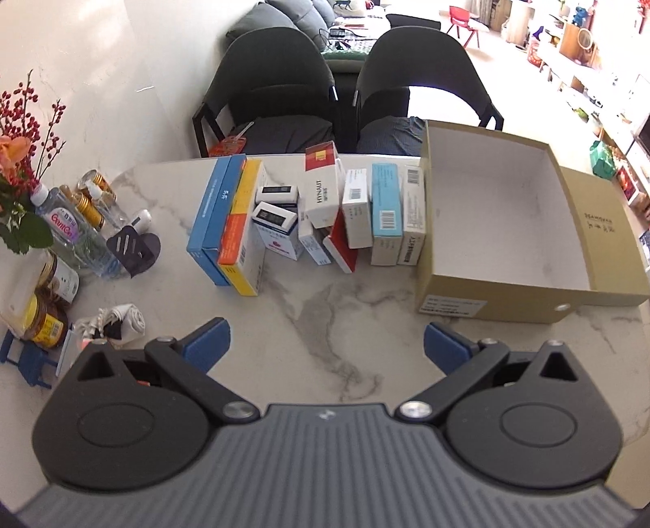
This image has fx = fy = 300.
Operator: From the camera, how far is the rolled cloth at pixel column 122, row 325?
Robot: 35.3cm
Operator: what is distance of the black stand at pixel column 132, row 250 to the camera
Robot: 42.5cm
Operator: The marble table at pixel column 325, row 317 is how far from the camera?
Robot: 40.4cm
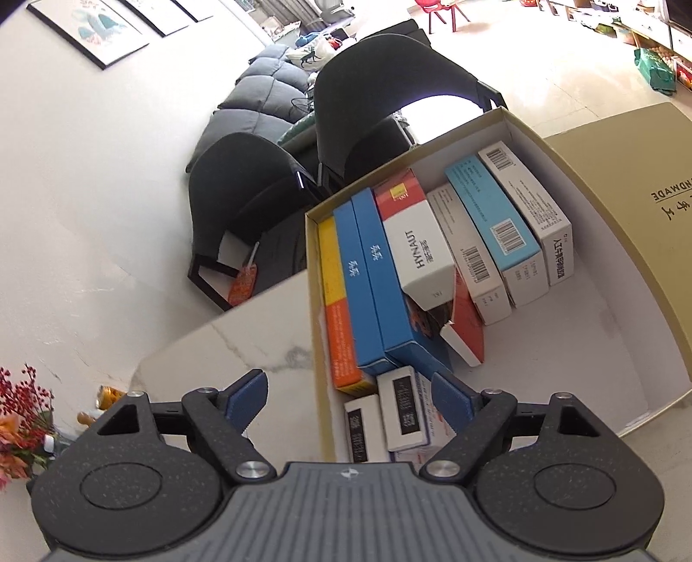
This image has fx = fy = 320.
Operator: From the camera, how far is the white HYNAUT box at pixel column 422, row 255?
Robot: 23.8cm
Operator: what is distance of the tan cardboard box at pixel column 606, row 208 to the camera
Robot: 15.5cm
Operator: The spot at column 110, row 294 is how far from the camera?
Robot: 71.3cm
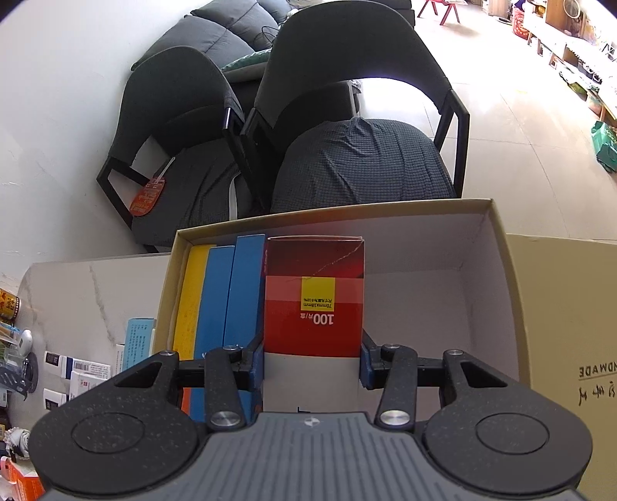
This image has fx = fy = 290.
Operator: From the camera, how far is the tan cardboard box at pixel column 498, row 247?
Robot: 16.2cm
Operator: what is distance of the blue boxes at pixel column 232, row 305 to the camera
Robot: 18.2cm
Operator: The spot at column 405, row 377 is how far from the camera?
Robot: 7.5cm
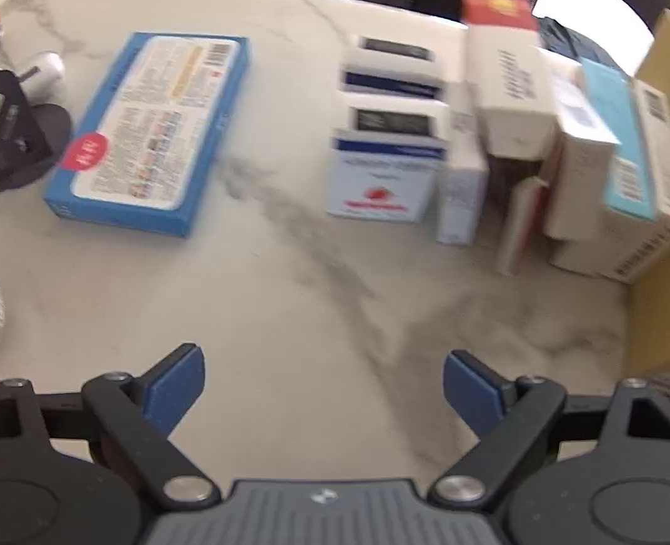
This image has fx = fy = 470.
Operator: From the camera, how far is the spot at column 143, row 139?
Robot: 28.1cm
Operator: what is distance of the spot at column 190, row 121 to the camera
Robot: 29.0cm
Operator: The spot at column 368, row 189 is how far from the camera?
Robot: 26.5cm
